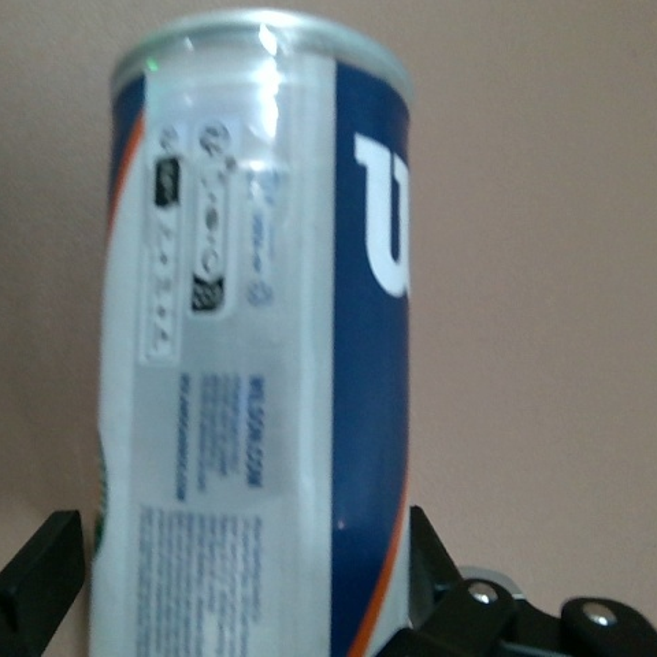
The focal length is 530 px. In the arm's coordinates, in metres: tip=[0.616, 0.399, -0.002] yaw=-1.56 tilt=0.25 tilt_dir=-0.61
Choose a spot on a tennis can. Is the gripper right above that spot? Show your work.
Tennis can: at (256, 274)
Going straight down, the gripper lands at: (239, 523)
Error right in the image ~ -0.002 m
Error up in the image ~ 0.064 m
Image right, in the arm's axes = (cos(yaw), sin(yaw)) = (cos(-1.56), sin(-1.56)) = (0.011, -1.000)
Image up, in the arm's axes = (-sin(yaw), cos(yaw)) = (1.000, 0.011)
Move = error right * image right + error up * image up = -0.002 * (0.011, -1.000) + 0.064 * (1.000, 0.011) = (0.064, 0.003) m
Goal = tip + move = (0.616, 0.399) + (0.064, 0.003) = (0.680, 0.402) m
Distance to move = sqrt(0.064**2 + 0.003**2) = 0.064 m
Lined up (within 0.02 m)? 0.064 >= 0.02, so no
